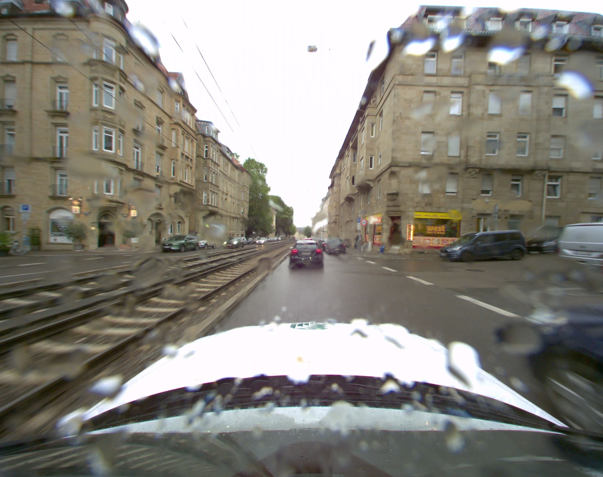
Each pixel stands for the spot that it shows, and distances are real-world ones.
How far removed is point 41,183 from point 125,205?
5875 mm

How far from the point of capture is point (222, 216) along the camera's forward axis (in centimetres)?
4348

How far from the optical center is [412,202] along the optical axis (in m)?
18.3

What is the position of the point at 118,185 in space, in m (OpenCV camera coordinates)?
(-16.01, -4.38, 19.27)

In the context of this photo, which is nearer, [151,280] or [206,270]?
[151,280]

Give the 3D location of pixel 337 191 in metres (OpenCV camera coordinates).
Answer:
(7.11, -9.96, 50.22)

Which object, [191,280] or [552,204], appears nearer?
[191,280]

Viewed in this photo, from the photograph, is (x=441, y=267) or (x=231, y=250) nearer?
(x=441, y=267)

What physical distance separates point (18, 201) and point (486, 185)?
38.2m

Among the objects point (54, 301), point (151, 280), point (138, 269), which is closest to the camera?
point (54, 301)

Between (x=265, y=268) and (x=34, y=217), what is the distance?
21465 mm

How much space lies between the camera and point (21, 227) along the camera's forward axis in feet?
60.6

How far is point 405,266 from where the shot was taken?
1173 cm

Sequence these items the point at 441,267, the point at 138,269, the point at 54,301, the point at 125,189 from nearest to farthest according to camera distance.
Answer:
the point at 54,301 → the point at 138,269 → the point at 441,267 → the point at 125,189

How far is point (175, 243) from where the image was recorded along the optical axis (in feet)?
67.4

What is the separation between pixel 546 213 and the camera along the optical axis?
1825cm

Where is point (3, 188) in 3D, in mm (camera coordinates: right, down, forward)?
(-24844, -3950, 18559)

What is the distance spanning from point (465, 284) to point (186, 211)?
31572 mm

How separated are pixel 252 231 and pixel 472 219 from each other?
6472cm

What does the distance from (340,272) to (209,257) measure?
34.0ft

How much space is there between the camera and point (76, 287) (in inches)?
257

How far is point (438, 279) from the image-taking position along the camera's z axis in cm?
793

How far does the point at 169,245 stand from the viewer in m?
20.4
